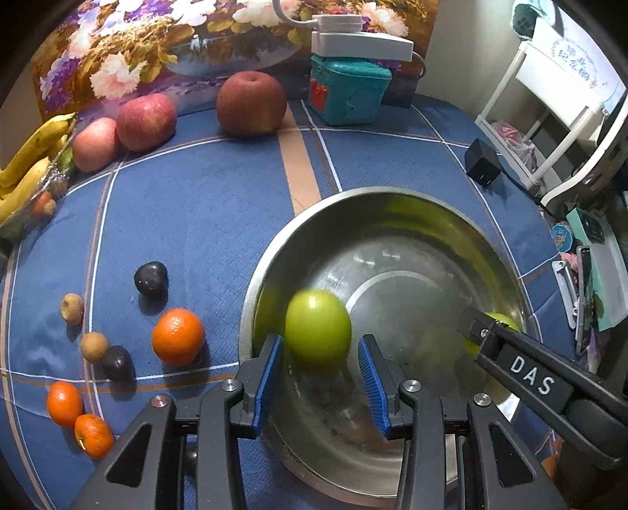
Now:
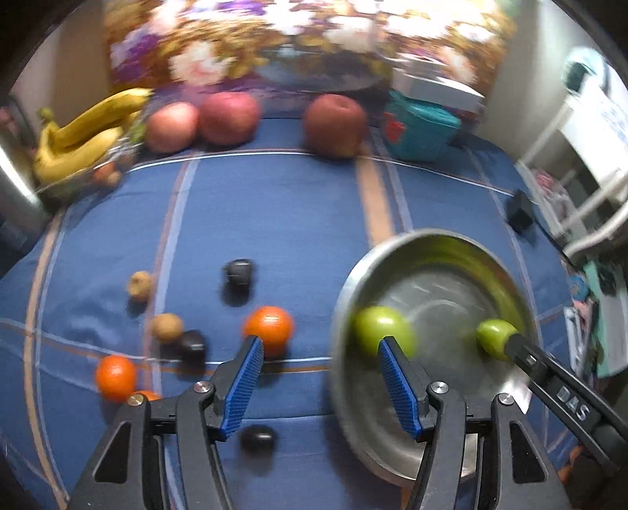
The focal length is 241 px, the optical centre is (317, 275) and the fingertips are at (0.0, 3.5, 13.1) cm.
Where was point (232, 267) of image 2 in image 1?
[141, 273]
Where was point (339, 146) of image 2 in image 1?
[254, 121]
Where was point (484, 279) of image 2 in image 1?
[447, 239]
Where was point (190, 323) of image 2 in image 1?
[113, 339]
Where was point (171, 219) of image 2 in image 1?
[98, 236]
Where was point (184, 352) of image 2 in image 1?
[111, 371]
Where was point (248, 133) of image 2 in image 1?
[164, 133]
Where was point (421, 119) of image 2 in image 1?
[342, 75]
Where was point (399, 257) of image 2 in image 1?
[326, 226]
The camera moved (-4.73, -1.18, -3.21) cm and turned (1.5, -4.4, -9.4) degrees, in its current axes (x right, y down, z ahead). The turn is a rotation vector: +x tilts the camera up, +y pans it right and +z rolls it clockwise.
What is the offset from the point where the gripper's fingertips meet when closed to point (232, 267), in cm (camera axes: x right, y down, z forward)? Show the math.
Match in image 1: (141, 273)
Lens distortion: too large to triangulate
Depth ≈ 18.1 cm
Right of the camera ≈ -6.7 cm
Down from the camera ≈ -0.7 cm
From the fingertips = (right, down, depth) - fingertips = (-6.7, -0.7, 18.1) - (0.0, 3.5, 13.1) = (-6.7, -4.2, 5.0) cm
Between the fingers? no
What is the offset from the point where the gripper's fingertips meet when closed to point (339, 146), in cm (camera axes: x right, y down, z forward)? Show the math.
Match in image 1: (254, 121)
Lens distortion: too large to triangulate
Depth ≈ 24.0 cm
Right of the camera ≈ 2.4 cm
Down from the camera ≈ -14.5 cm
From the fingertips = (right, down, depth) - fingertips = (2.4, -14.5, 24.0) - (0.0, 3.5, 13.1) = (2.4, -18.0, 10.9) cm
Between the fingers? no
